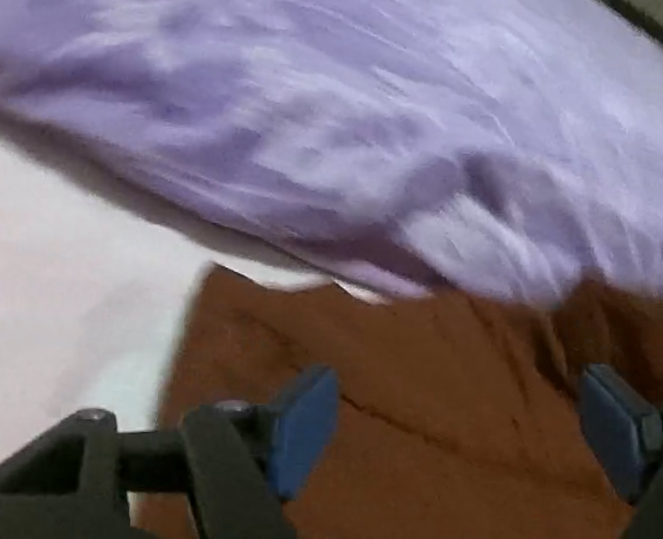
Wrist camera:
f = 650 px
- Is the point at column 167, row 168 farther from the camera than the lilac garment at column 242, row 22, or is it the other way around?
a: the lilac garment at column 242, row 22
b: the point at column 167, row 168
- a
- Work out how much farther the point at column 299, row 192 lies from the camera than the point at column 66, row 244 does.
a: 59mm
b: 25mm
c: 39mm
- a
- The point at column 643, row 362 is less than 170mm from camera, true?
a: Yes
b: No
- b
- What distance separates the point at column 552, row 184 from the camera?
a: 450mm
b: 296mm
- a
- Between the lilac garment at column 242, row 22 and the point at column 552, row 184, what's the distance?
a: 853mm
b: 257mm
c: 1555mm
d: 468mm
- b
